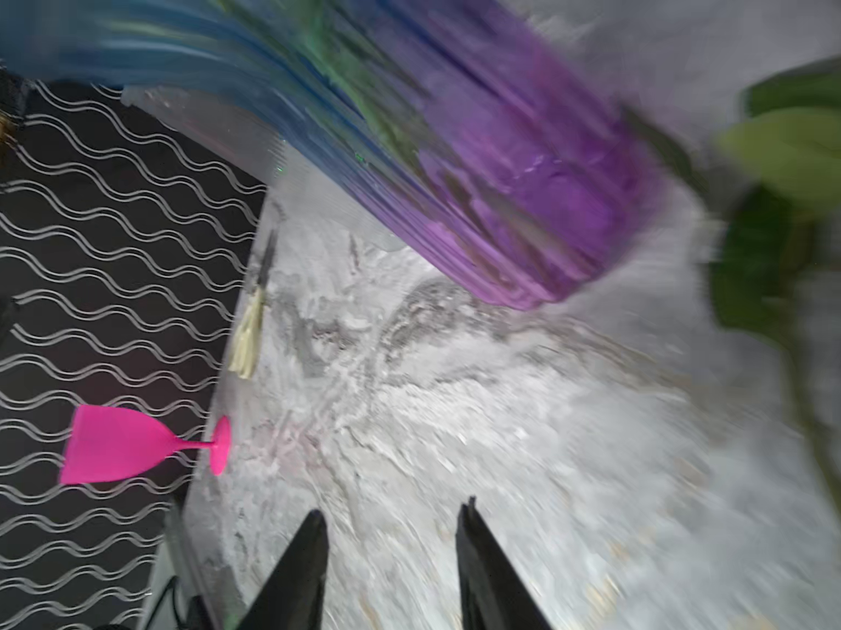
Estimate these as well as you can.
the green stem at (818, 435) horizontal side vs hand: right
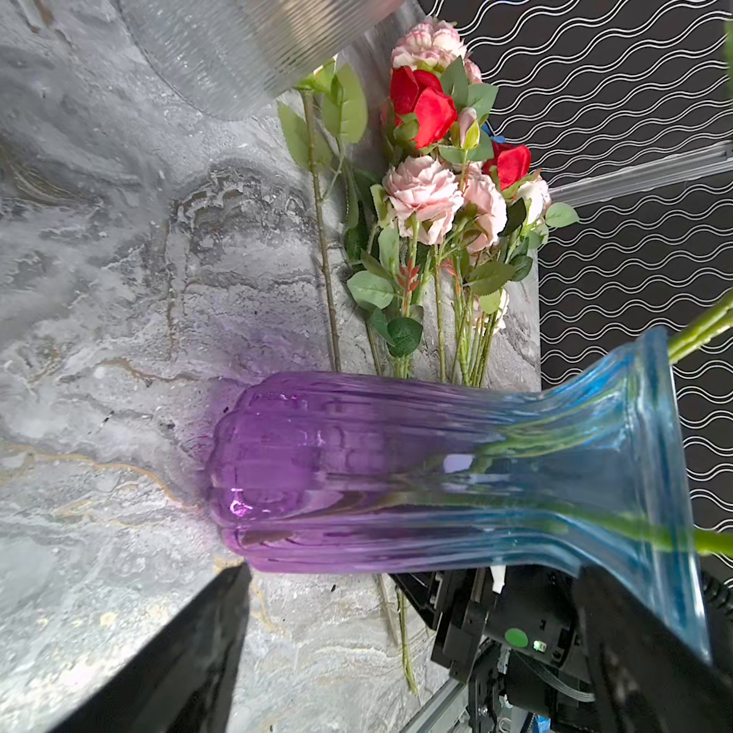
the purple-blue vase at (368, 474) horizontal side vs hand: left
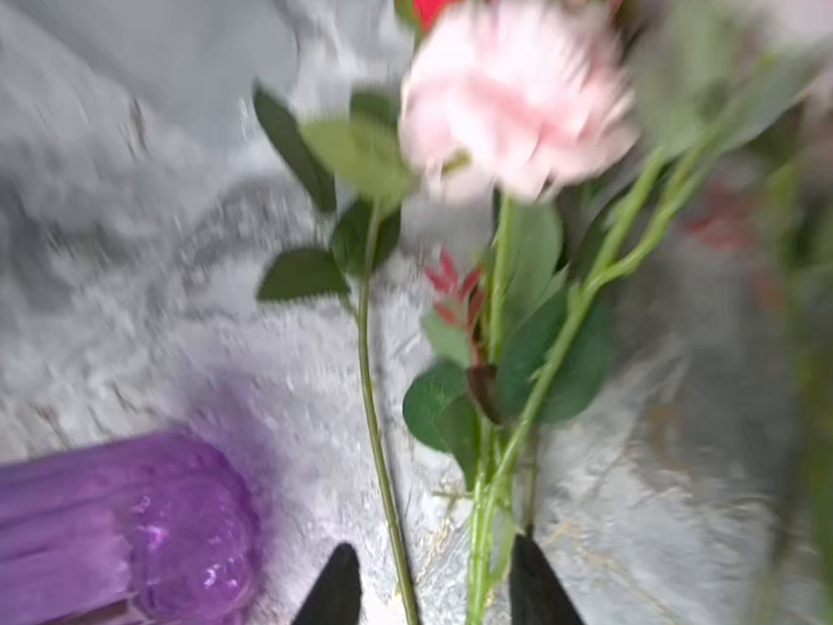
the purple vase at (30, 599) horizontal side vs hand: left
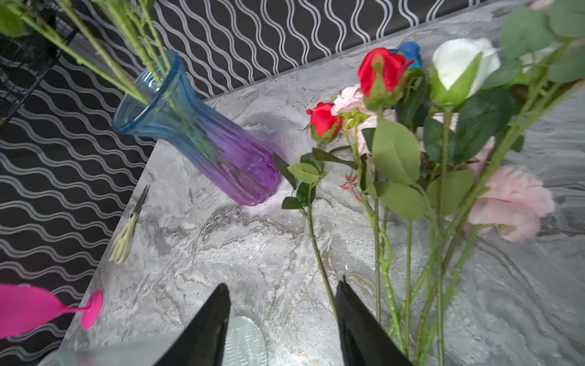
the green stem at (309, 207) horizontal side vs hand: right
